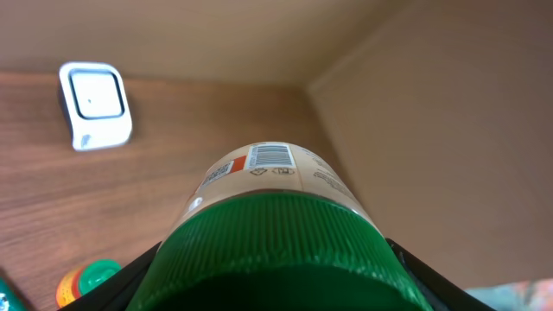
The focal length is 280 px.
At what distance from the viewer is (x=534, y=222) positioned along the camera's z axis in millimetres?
665

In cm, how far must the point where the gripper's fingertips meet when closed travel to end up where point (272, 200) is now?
3.0

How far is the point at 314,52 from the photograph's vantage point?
82.7 cm

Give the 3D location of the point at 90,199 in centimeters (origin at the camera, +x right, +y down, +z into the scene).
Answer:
(-30.5, 7.0, 45.3)

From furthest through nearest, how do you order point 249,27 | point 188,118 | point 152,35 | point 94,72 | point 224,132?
point 224,132
point 188,118
point 249,27
point 152,35
point 94,72

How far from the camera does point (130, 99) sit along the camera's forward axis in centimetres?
57.2

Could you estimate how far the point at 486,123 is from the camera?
70.5cm

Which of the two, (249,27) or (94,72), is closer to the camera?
(94,72)

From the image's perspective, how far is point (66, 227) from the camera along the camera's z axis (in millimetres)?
418

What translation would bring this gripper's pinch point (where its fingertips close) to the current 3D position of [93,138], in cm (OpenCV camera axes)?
(-30.2, -6.2, 36.3)

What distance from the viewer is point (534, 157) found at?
25.71 inches

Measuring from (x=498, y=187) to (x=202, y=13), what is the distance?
31.46 inches

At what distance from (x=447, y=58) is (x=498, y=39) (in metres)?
0.112

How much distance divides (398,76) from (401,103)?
0.264ft

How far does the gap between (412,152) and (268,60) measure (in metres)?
0.496

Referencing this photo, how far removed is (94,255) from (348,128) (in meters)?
0.783

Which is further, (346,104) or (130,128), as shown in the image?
(346,104)

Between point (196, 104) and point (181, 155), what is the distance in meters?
0.151

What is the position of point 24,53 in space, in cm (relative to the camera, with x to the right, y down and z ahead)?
(-40.0, -16.1, 43.9)

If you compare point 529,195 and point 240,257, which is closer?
point 240,257

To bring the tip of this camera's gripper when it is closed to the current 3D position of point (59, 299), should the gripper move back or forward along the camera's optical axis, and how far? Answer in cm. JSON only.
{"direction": "forward", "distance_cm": 26.7}

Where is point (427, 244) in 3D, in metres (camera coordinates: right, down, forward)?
(0.444, 0.261, 0.826)

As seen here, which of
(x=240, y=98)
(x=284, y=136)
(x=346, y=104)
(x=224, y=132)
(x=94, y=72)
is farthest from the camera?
(x=346, y=104)

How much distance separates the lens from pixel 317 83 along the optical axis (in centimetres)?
100.4

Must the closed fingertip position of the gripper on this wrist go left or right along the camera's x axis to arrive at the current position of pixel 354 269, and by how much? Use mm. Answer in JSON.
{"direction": "right", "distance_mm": 18}

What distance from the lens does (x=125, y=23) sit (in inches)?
18.32

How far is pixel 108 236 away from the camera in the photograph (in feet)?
1.466
